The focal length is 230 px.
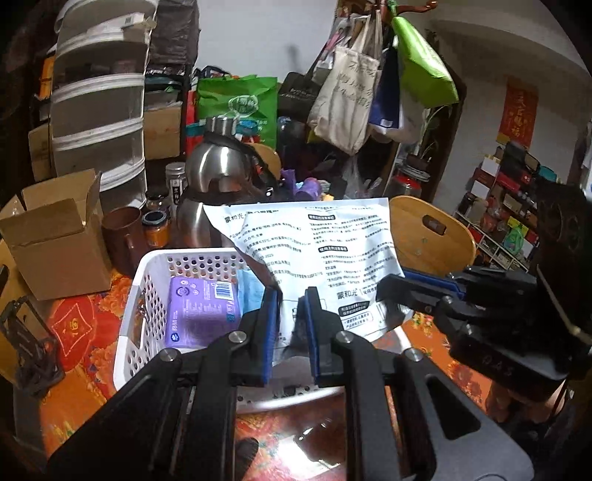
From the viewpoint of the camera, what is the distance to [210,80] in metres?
0.768

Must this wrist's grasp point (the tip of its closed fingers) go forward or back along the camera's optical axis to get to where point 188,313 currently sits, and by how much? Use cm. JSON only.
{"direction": "forward", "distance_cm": 11.0}

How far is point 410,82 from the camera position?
54.3cm

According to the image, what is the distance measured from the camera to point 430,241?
0.711 metres

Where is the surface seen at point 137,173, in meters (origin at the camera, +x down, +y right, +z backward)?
(-0.136, -0.338, -0.410)

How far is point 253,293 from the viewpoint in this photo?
306 millimetres

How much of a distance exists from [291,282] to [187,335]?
0.167 metres

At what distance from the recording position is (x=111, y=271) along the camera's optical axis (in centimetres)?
34.9

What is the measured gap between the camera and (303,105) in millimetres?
1015

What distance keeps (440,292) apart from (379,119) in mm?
735

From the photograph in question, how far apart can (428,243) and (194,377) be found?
0.846 metres

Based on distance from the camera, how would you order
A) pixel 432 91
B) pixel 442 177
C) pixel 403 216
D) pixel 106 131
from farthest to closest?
pixel 442 177 → pixel 403 216 → pixel 432 91 → pixel 106 131

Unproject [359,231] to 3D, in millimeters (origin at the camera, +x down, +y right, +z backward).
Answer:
(-2, 52, -165)

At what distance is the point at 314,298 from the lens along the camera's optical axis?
115 millimetres

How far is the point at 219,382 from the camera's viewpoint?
0.056 metres

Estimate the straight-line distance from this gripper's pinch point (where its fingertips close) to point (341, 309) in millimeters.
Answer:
34

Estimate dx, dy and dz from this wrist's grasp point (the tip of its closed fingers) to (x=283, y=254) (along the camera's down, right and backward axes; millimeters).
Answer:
(-23, -4, -4)

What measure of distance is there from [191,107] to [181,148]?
0.231 meters

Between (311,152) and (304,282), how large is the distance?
1.062 m

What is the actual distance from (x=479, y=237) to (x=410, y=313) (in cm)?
277.9

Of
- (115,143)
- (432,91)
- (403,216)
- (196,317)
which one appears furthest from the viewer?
(403,216)

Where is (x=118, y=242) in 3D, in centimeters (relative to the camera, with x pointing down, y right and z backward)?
(1.5, -30.5, -32.2)

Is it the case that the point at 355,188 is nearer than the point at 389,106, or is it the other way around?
the point at 389,106

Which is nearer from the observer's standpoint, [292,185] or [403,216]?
[292,185]

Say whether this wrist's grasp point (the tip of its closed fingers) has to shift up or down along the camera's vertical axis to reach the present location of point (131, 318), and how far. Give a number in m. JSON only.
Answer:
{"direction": "down", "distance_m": 0.053}

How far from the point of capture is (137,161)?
0.405m

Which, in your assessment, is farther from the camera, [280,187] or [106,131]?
[280,187]
